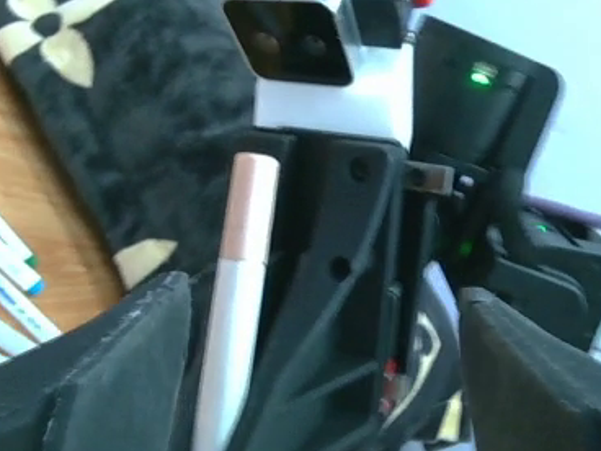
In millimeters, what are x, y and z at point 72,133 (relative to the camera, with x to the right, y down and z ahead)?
(-191, -78, 541)

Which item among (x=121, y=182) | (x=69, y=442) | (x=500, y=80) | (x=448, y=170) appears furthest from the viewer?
(x=121, y=182)

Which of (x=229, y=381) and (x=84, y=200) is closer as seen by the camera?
(x=229, y=381)

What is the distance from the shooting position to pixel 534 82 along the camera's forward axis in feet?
0.907

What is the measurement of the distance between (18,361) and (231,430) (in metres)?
0.091

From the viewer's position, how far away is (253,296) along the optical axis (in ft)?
0.583

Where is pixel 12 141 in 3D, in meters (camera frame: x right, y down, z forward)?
(-0.243, -0.071, 0.545)

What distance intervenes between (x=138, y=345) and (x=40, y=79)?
0.508m

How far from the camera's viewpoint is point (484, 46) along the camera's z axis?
0.868ft

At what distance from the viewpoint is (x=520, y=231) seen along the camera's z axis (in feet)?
0.942

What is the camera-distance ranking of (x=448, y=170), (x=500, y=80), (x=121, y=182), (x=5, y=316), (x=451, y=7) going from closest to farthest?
(x=448, y=170)
(x=500, y=80)
(x=5, y=316)
(x=121, y=182)
(x=451, y=7)

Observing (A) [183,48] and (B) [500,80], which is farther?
(A) [183,48]

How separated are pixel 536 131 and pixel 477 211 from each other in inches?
1.77

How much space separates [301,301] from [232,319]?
0.027 m

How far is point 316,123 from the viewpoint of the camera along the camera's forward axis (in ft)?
0.767

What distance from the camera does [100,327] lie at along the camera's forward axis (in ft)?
0.365

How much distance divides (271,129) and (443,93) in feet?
0.275

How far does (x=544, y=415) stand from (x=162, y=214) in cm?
45.1

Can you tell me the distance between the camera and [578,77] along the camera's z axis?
0.735 m

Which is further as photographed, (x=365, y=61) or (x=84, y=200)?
(x=84, y=200)

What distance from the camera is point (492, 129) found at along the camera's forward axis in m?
0.278

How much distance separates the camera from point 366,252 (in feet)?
0.652

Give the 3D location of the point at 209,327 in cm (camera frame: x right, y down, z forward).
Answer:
(-2.5, 2.8, 17.9)
